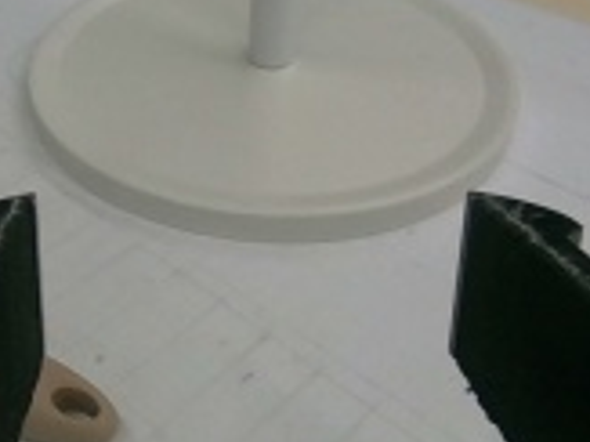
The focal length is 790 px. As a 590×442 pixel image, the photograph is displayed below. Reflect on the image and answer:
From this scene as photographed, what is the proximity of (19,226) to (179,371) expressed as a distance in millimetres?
141

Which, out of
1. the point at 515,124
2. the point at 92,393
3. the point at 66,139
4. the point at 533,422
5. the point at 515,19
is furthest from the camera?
the point at 515,19

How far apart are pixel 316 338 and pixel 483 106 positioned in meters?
0.13

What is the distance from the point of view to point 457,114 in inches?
12.61

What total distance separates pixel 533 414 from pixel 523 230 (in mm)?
21

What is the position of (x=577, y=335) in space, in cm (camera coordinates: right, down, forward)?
(2.8, 1.2, 8.6)

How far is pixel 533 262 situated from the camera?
93 mm

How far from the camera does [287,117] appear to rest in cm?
31.2

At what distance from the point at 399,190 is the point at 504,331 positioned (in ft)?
0.60

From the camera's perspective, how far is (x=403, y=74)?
342mm

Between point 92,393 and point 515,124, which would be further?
point 515,124

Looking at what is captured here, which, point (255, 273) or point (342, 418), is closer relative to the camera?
point (342, 418)

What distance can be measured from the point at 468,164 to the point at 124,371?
5.77 inches

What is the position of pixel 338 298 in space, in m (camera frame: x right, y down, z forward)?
(0.013, 0.025, 0.257)

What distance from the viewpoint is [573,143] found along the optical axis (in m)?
0.34

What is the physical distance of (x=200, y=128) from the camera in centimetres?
30.2

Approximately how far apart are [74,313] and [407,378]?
4.03 inches

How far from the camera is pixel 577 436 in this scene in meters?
0.09

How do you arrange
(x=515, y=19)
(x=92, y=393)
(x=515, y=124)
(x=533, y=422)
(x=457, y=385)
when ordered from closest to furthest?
1. (x=533, y=422)
2. (x=92, y=393)
3. (x=457, y=385)
4. (x=515, y=124)
5. (x=515, y=19)

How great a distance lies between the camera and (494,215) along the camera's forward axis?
0.10 m

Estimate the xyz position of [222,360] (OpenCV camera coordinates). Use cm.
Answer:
(-2.2, 4.1, 23.3)

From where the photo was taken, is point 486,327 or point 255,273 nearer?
point 486,327

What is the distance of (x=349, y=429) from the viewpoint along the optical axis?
0.721ft
